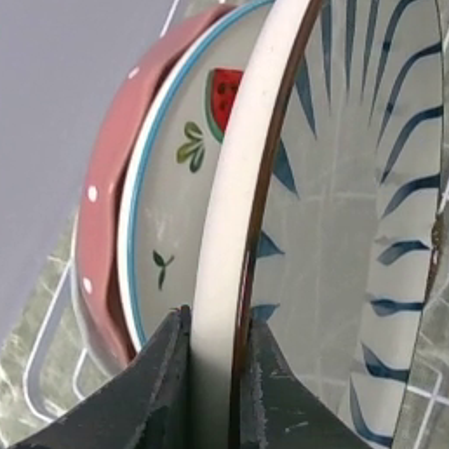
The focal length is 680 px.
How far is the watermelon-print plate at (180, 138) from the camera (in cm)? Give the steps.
Real span ≈ 12.9 cm
Edges: (131, 340), (215, 25)
Span in pixels = √((215 - 131)² + (340 - 25)²) = 326 px
Depth = focal length · real span / span in pixels = 680 · 12.9 / 326 = 26.9 cm
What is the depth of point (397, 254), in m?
0.279
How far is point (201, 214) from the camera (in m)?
0.296
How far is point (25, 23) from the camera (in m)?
0.428
